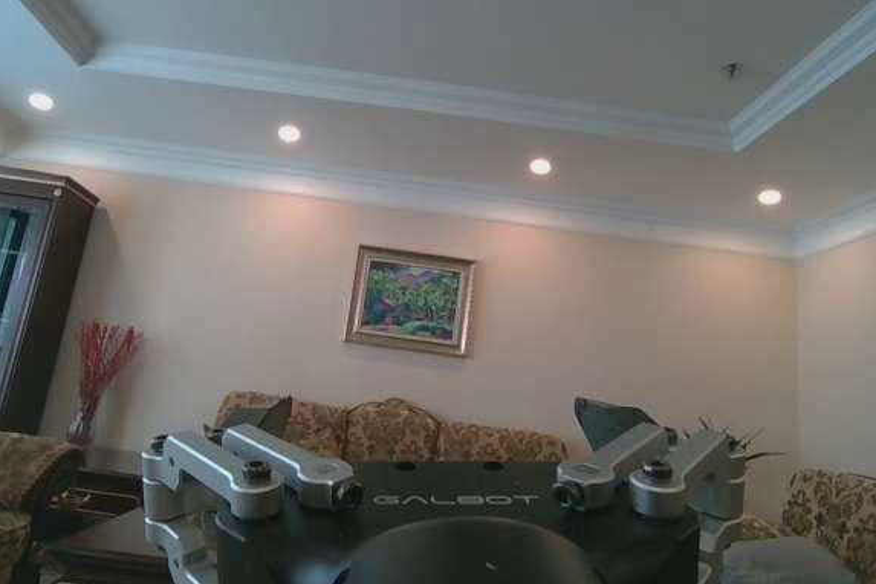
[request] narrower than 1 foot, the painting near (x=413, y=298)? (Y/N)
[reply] N
